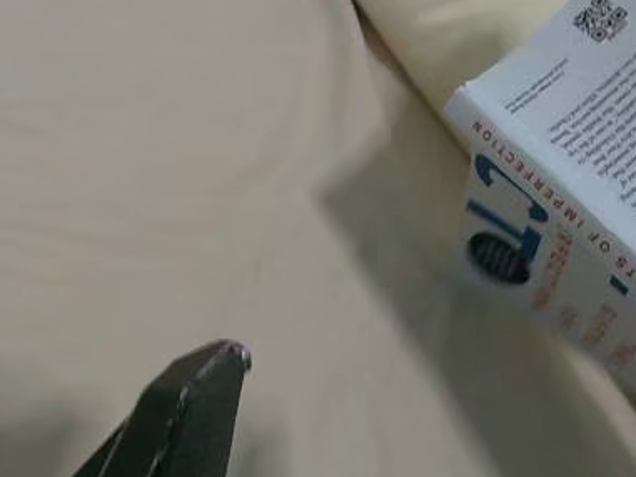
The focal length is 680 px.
[request] Find the distance between the surface at 131,92 and the camera. (in inches)
[reply] 12.2 inches.
[request] Could you tell me how far apart the surface at 586,337 and the surface at 196,309 really are? (in inches)
[reply] 6.3 inches.
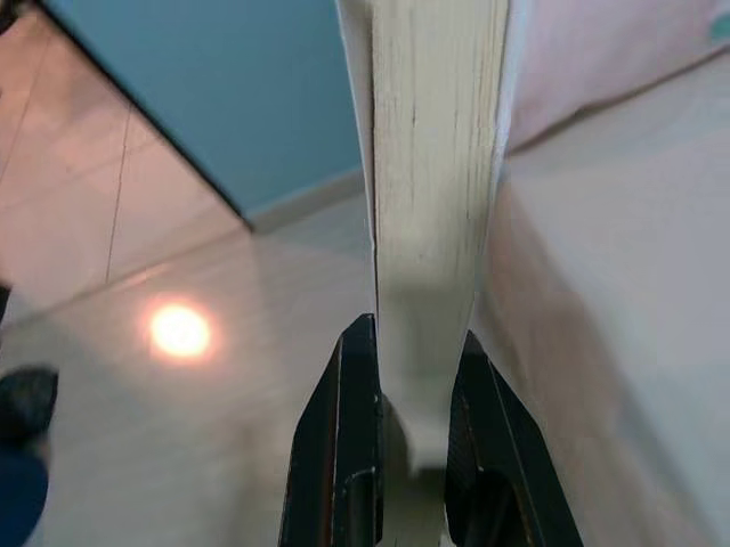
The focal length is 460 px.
[request] Find the distance between the surface at 196,81 and the camera. (in inches)
[reply] 33.1 inches.
[request] Could you tell me how far apart the surface at 204,140 and the surface at 505,441 really are? (in inches)
[reply] 38.0 inches.
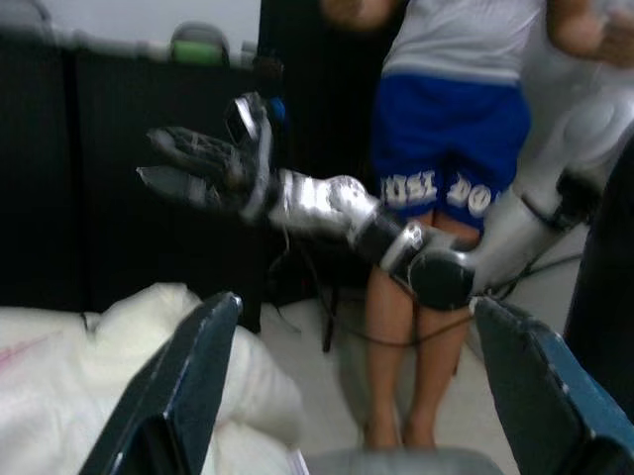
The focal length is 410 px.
[request] Find the distance between the surface at 119,86 and the camera. (in inches)
[reply] 33.6 inches.
[request] Could you tell me how far apart the surface at 95,150 and the surface at 170,396 really are? (in inches)
[reply] 37.7 inches.
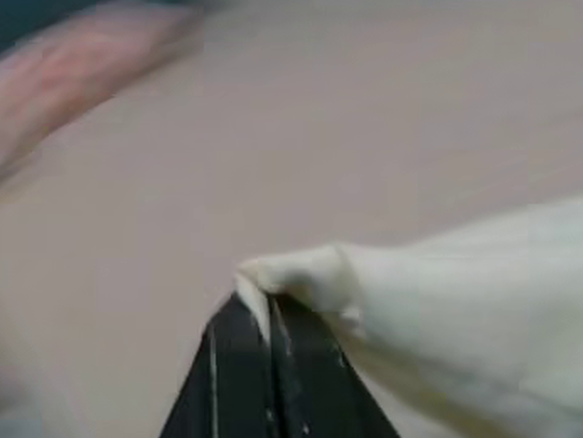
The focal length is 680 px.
[request] Find the distance between the surface at 258,293 and the camera. (in inches)
[reply] 3.8 inches.
[request] Could you tell me how far apart the surface at 181,435 and the surface at 504,384 really are? (in inches)
[reply] 1.8 inches.
